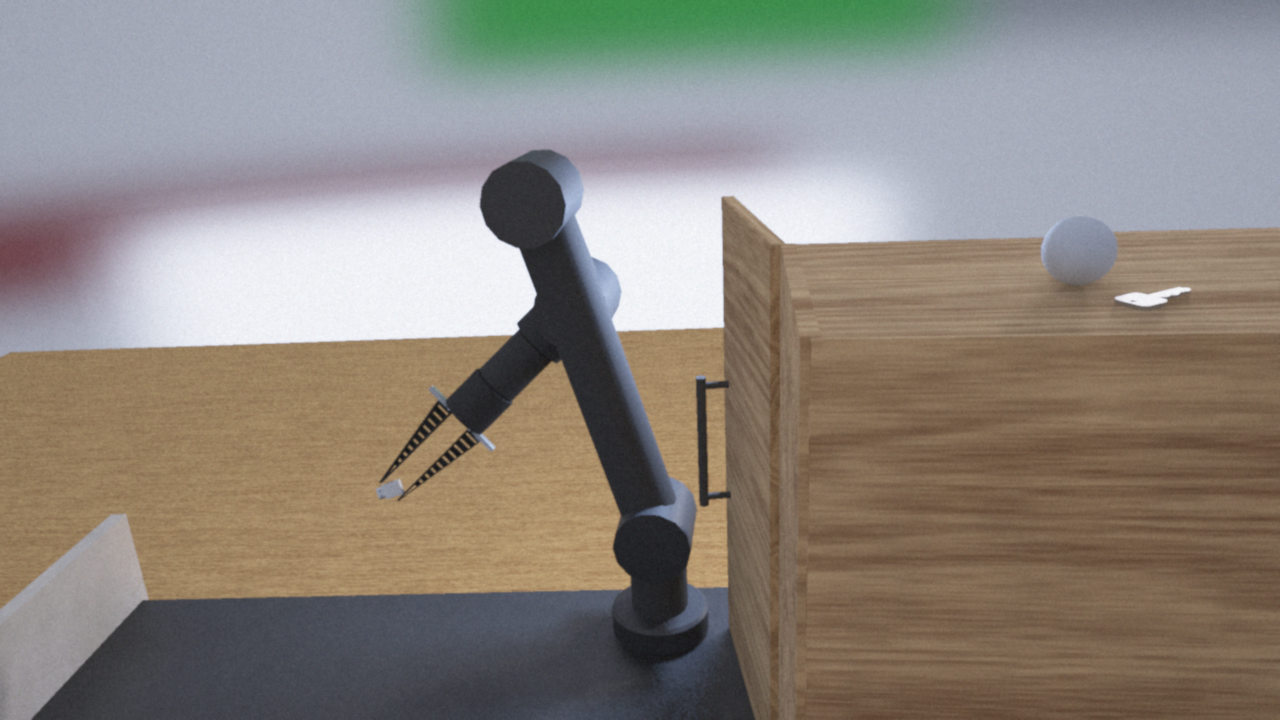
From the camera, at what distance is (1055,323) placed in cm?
50.2

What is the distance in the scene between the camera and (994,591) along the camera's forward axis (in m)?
0.54

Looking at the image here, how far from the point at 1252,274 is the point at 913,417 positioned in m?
0.26

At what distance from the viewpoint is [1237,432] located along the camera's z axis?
49.0cm

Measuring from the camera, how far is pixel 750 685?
981 mm

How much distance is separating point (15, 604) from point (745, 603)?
80.9 centimetres

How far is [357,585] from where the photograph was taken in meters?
2.92

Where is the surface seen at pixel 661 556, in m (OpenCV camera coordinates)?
(0.024, 0.223, 1.038)

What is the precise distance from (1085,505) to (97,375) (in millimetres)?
5541

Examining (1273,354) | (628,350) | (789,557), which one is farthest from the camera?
(628,350)

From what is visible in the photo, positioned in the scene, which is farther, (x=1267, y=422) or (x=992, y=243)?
(x=992, y=243)

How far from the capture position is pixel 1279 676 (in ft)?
1.76

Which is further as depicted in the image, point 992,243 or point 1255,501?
point 992,243

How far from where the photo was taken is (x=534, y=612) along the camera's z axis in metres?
1.17

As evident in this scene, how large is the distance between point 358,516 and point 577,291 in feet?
8.72

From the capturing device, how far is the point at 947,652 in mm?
554

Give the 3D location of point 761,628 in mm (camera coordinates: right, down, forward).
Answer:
(118, 260, 887)

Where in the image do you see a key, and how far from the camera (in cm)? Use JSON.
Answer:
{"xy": [1150, 299], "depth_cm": 52.5}

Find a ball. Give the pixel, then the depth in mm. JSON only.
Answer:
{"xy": [1079, 250], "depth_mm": 547}
